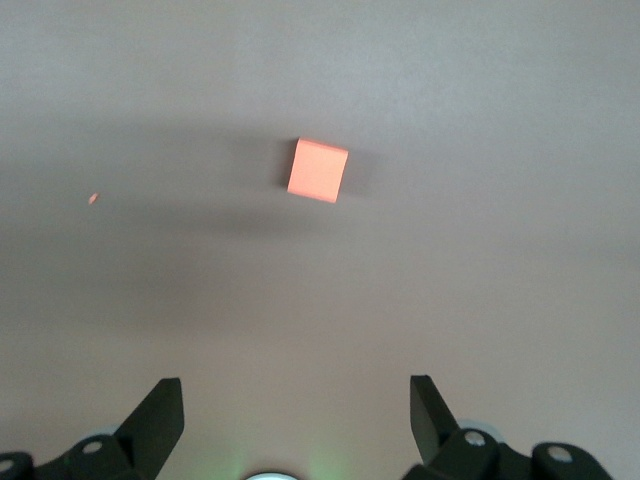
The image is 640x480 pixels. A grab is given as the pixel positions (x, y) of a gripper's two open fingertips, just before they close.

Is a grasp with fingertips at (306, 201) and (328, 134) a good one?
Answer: Yes

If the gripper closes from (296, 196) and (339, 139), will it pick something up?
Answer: Yes

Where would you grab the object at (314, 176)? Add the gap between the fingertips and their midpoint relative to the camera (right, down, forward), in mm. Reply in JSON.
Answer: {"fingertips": [[285, 161], [347, 175]], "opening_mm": 81, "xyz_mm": [-7, -93, 493]}

